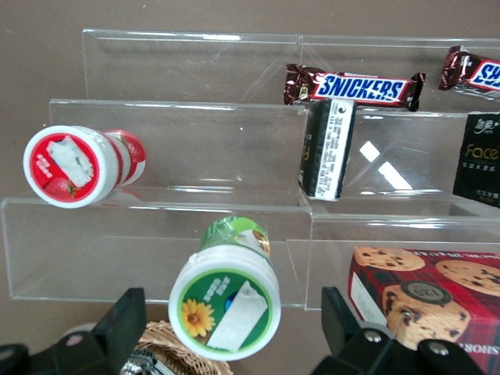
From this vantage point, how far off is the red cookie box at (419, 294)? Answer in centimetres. roughly 16.2 cm
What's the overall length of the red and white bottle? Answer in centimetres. roughly 8.9 cm
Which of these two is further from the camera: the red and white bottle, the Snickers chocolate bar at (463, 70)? the Snickers chocolate bar
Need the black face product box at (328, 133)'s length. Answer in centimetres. roughly 7.4 cm
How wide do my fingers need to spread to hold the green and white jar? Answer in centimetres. roughly 5.2 cm
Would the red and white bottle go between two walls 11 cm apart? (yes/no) yes
